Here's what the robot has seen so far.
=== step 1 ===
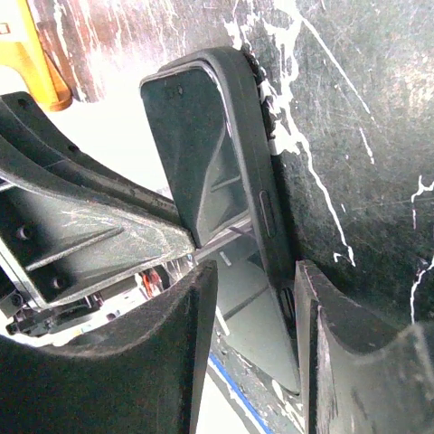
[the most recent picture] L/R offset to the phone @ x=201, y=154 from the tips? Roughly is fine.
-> left 20 mm
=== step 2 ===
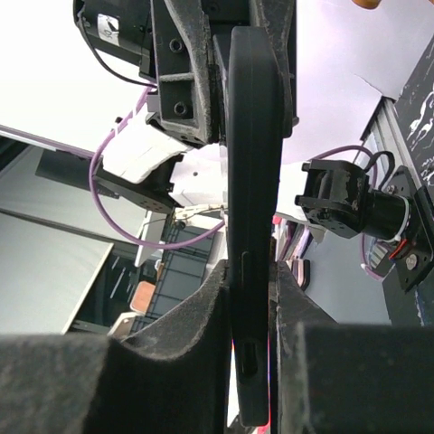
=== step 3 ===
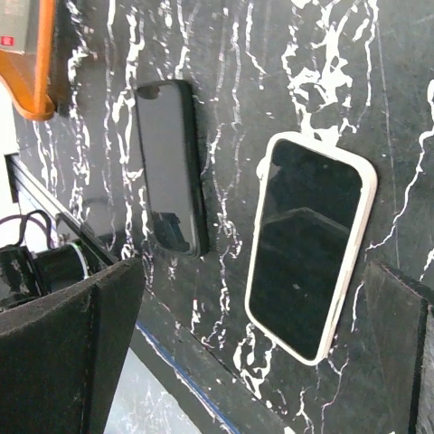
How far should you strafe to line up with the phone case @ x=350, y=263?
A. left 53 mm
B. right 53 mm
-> B.
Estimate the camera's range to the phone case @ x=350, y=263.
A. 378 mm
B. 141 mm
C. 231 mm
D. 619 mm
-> C.
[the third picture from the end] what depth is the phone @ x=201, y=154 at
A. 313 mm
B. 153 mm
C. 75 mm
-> B.
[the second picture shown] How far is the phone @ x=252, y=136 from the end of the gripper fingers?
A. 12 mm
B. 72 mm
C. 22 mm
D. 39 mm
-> B.
